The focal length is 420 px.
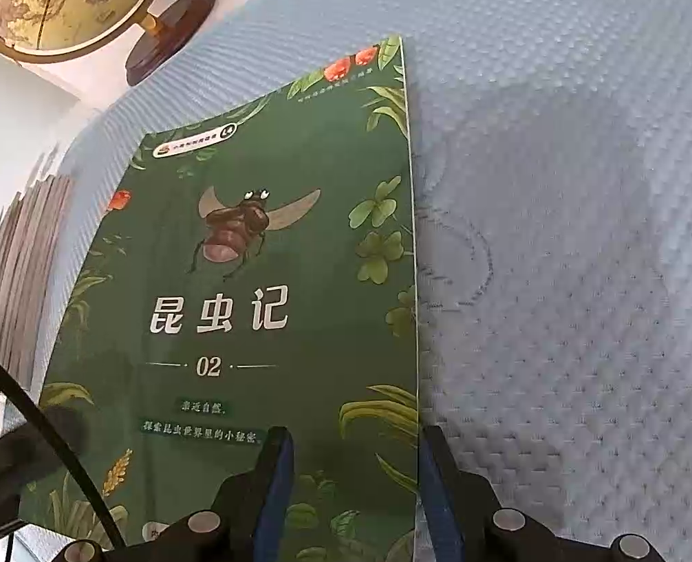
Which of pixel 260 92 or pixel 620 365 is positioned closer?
pixel 620 365

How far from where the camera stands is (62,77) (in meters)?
0.54

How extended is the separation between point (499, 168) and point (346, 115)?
86mm

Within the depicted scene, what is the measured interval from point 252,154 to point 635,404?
0.22 metres

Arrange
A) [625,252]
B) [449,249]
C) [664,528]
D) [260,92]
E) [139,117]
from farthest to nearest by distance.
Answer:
1. [139,117]
2. [260,92]
3. [449,249]
4. [625,252]
5. [664,528]

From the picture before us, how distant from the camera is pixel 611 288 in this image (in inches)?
4.74

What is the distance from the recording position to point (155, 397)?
0.18m

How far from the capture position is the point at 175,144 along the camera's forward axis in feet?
0.91

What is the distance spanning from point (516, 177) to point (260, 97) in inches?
6.83

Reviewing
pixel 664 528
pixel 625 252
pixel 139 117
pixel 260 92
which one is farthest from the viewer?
pixel 139 117

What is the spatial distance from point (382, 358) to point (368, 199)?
0.224 ft

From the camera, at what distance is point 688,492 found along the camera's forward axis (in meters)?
0.09

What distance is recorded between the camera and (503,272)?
0.467 ft

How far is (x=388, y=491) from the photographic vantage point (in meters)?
0.13

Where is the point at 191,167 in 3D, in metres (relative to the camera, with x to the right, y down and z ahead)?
(-0.097, -0.074, 0.252)

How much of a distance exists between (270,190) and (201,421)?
0.375 feet

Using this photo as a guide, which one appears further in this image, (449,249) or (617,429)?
(449,249)

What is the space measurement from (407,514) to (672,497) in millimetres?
89

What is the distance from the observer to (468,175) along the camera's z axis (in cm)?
16.1

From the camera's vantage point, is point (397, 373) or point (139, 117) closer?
point (397, 373)

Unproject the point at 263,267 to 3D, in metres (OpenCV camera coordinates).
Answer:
(-0.037, -0.006, 0.190)

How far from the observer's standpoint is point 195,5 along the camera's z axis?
1.301 ft

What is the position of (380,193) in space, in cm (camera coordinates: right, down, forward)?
(1.4, -3.7, 17.7)
